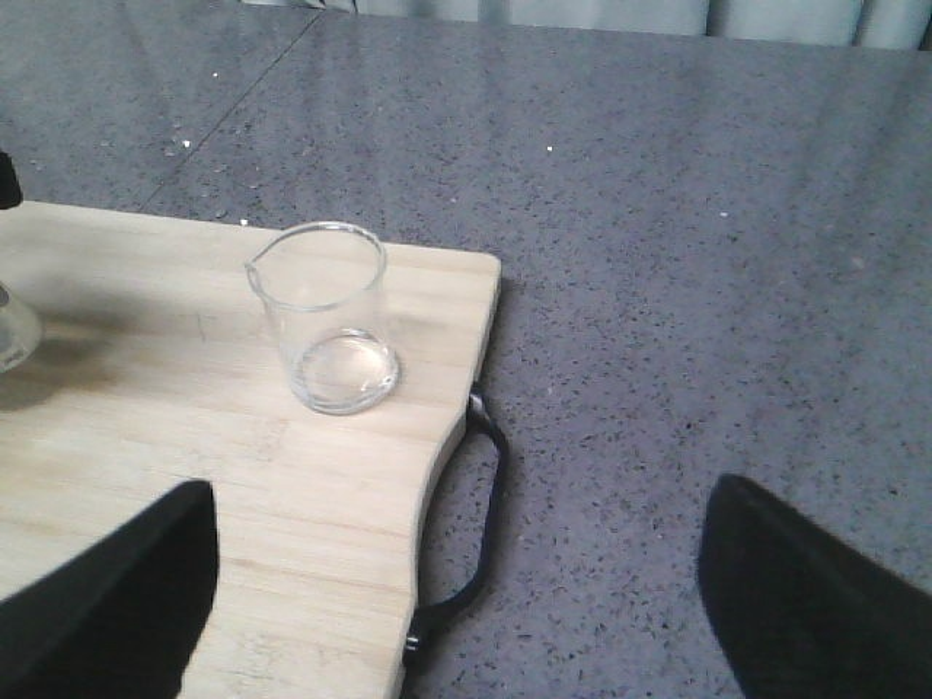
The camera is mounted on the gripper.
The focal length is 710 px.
For the fingers to line up with the black handle at [428, 619], the hand should shift 1.3 cm left.
The forward offset of the black handle at [428, 619] from the gripper's fingertips along the gripper's pointing direction is 8.1 cm.
Compared with the jaws, the wooden board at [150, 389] is off to the left.
